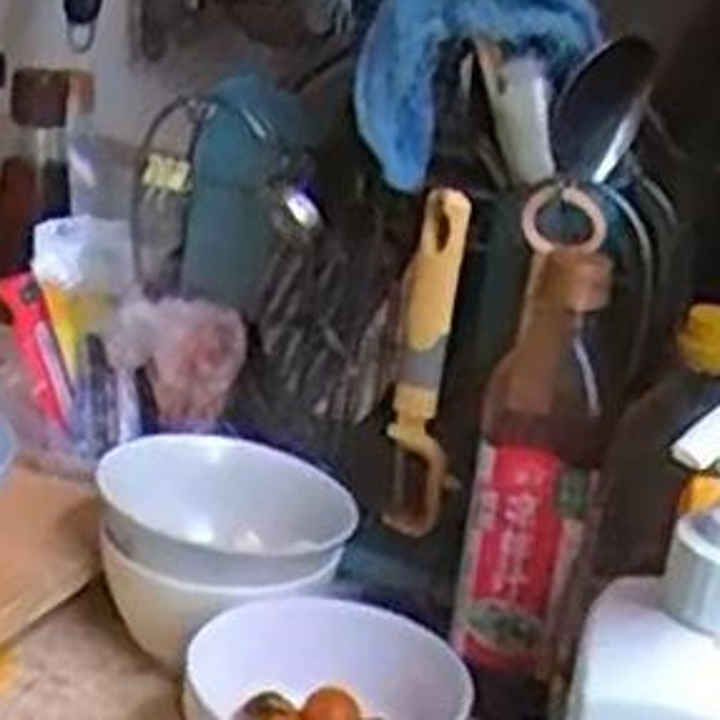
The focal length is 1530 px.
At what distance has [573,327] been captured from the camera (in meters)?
0.73

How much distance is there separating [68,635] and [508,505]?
0.24 meters

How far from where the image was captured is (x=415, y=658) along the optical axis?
0.73 meters

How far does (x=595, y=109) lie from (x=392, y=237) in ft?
0.41

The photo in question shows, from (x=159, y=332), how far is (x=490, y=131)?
23.3cm

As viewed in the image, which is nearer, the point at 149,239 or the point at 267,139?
the point at 267,139

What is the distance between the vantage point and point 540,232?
0.75 m

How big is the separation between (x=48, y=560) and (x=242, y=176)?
0.772ft

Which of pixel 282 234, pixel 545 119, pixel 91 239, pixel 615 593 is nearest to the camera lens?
pixel 615 593

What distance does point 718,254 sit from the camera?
2.666ft

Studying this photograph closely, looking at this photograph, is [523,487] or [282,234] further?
[282,234]

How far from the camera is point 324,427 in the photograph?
868mm

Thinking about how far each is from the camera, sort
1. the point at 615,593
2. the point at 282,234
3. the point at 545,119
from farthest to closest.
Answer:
the point at 282,234, the point at 545,119, the point at 615,593

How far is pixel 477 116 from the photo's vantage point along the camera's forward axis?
0.76 meters

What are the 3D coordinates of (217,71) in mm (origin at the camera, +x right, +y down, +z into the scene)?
(-94, -189, 992)

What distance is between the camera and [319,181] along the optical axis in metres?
0.82

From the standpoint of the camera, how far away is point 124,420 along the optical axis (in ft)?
3.02

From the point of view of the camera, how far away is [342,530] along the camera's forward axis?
0.79 metres

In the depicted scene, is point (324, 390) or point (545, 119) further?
point (324, 390)

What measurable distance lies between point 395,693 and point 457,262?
0.21 metres

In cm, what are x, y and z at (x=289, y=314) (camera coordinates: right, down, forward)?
(-4.0, -2.6, 86.1)

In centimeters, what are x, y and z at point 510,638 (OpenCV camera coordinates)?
(7.5, 13.8, 77.3)

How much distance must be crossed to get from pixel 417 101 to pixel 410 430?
0.18 m
